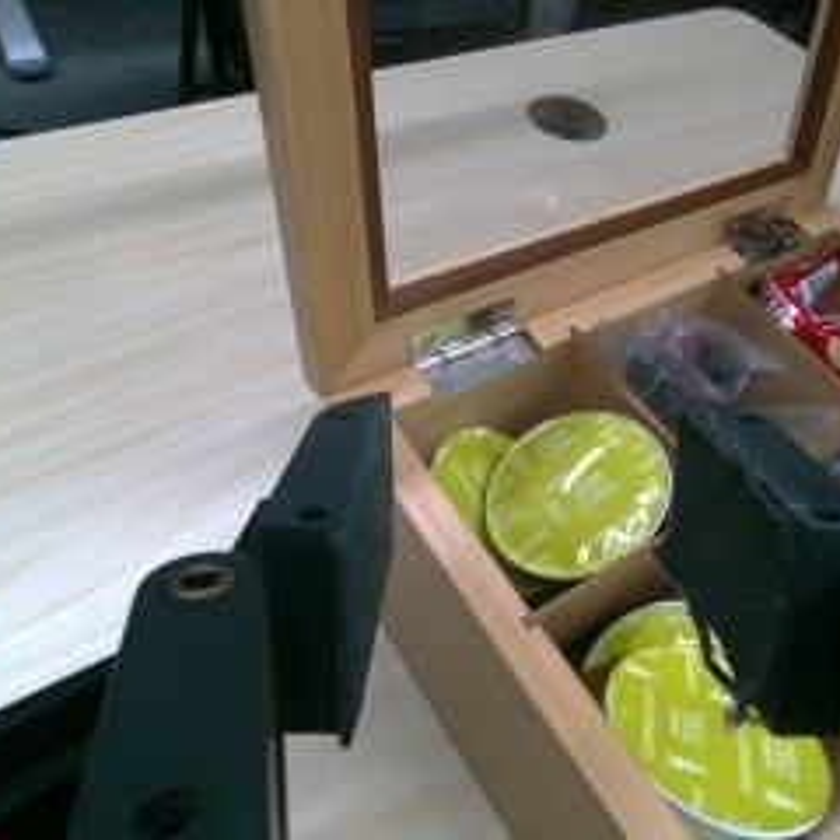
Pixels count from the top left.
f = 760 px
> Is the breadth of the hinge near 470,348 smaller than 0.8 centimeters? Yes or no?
No.
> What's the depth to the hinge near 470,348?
Looks like 22.7 centimeters.
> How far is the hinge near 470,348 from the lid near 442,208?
My estimate is 4.6 centimeters.
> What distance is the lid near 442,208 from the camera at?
23.6 centimeters, roughly.
